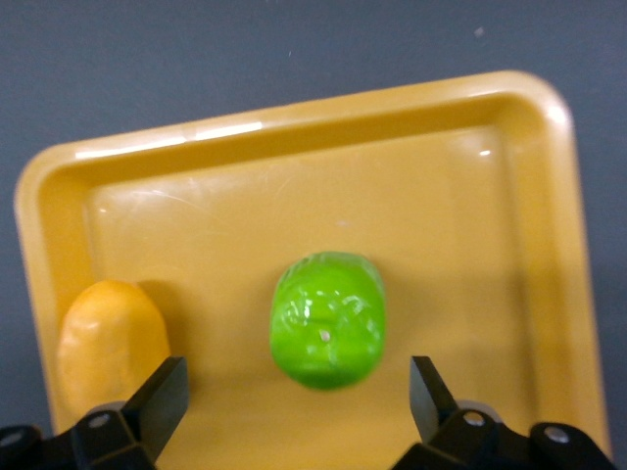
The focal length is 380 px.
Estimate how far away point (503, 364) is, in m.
0.25
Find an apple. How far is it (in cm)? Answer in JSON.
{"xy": [326, 319], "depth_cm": 18.6}
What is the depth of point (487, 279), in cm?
24.8
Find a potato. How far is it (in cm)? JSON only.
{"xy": [111, 338], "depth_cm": 20.8}
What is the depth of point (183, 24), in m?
0.25
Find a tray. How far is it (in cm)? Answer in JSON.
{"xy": [470, 216], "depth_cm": 24.6}
